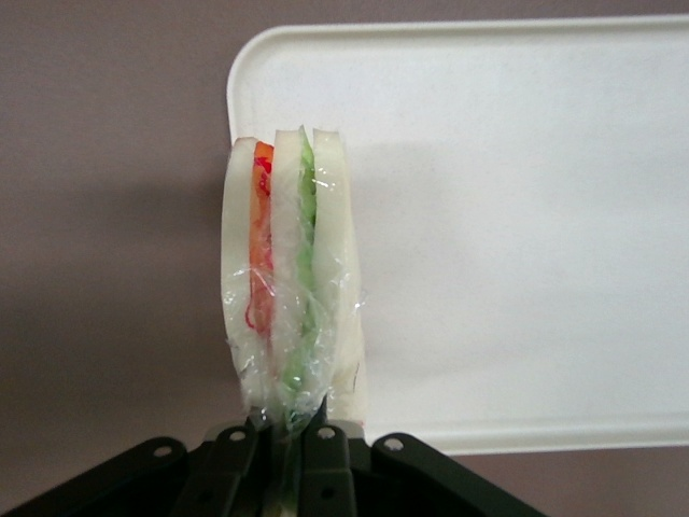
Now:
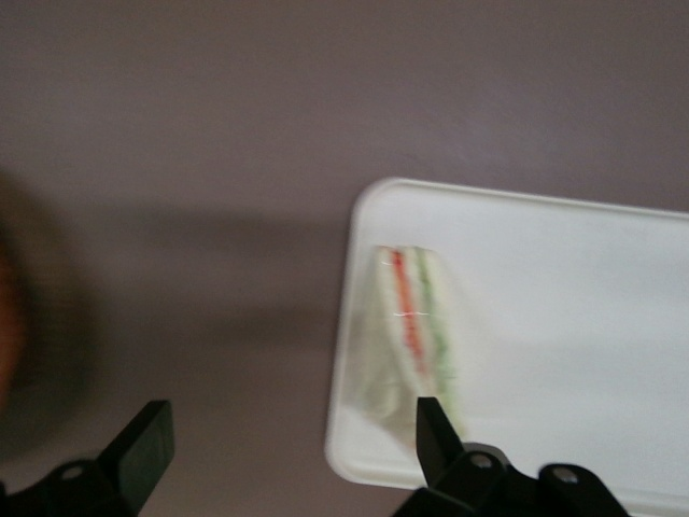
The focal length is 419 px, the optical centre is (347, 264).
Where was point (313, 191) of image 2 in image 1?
[164, 69]
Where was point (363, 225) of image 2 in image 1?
[244, 109]
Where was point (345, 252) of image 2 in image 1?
[229, 154]
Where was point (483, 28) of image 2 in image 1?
out of view
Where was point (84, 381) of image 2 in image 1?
out of view
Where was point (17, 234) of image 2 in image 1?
out of view
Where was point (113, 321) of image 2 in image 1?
out of view
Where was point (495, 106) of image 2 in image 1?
out of view
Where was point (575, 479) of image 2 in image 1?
on the gripper
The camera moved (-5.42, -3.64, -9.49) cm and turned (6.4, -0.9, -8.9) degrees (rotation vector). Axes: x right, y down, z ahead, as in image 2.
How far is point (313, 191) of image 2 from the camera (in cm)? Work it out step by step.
Same point in image 1: (164, 69)
Lens distortion: small
Corrected for the turn = (164, 69) rotated by (-6.4, 0.9, 8.9) degrees = (207, 101)
Disparity in x = 207 − 313 = -106 px
Pixels from centre = 207 − 347 = -140 px
Depth = (focal length × move right − pixels from centre × move ahead) ÷ disparity = (419 × (-5.42) − (-140) × (-9.49)) ÷ (-106) = (-2270.98 − 1328.6) ÷ (-106) = -3599.58 ÷ (-106) = 34.0 cm
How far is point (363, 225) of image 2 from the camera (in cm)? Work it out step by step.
Same point in image 1: (244, 109)
Lens distortion: small
Corrected for the turn = (244, 109) rotated by (-6.4, 0.9, 8.9) degrees = (275, 148)
Disparity in x = 275 − 363 = -88 px
Pixels from centre = 275 − 347 = -72 px
Depth = (focal length × move right − pixels from centre × move ahead) ÷ disparity = (419 × (-5.42) − (-72) × (-9.49)) ÷ (-88) = (-2270.98 − 683.28) ÷ (-88) = -2954.26 ÷ (-88) = 33.6 cm
